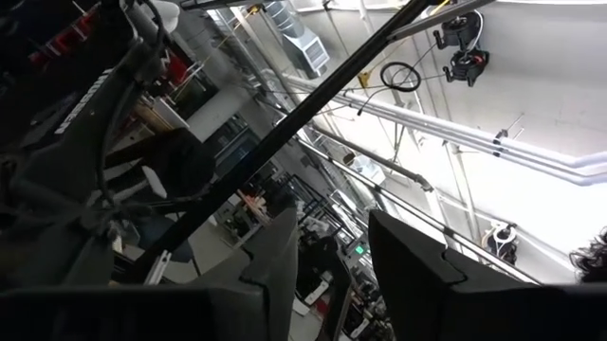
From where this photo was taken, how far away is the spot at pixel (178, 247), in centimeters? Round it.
around 69 cm

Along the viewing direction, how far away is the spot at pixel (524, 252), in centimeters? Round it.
around 367 cm

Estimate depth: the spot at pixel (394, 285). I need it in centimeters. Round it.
around 8 cm

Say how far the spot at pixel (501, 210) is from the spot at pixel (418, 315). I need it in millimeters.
around 4302 mm

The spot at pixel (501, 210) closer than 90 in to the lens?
no

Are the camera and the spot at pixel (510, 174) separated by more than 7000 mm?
no

